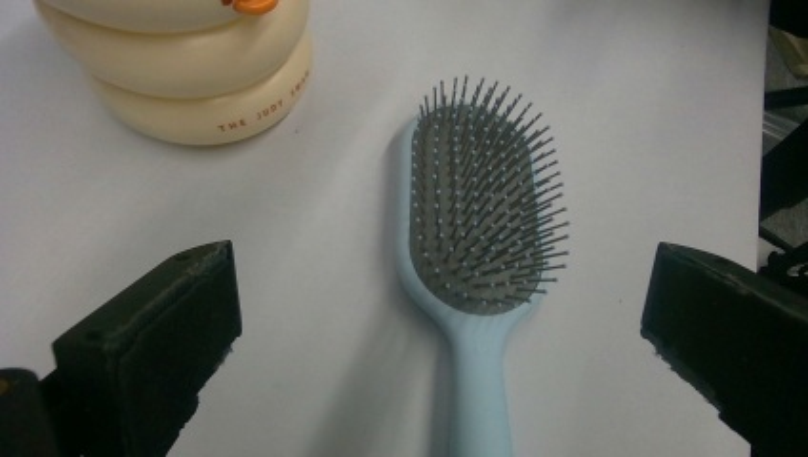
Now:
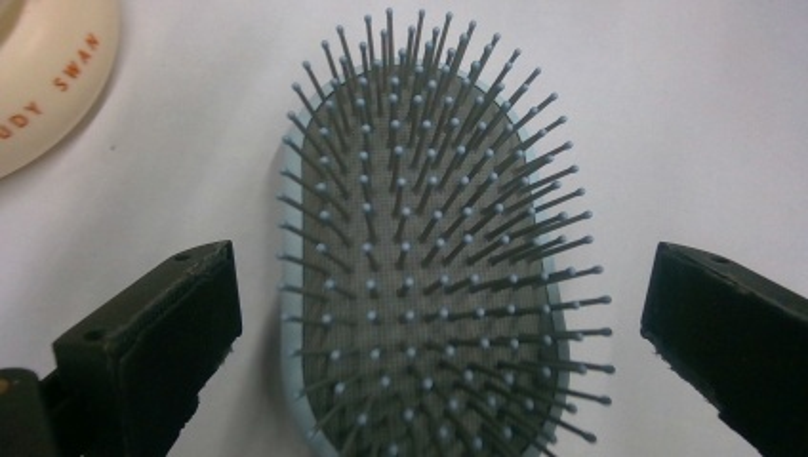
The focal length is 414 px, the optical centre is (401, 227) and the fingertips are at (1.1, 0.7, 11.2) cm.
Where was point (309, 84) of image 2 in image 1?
[422, 110]
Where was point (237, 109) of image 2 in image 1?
[368, 117]
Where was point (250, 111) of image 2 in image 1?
[377, 117]
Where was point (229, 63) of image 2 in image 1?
[365, 90]
